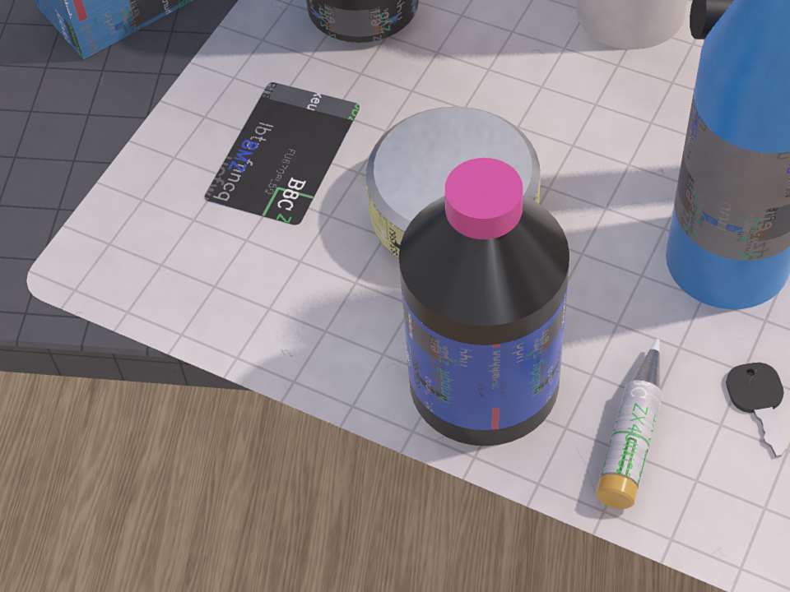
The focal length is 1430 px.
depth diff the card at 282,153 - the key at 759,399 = 4.0 in
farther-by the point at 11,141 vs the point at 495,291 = 8.1 in
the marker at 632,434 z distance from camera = 24.7 in
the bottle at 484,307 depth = 22.1 in
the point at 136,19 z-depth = 31.5 in
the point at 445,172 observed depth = 27.3 in
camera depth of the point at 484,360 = 23.1 in
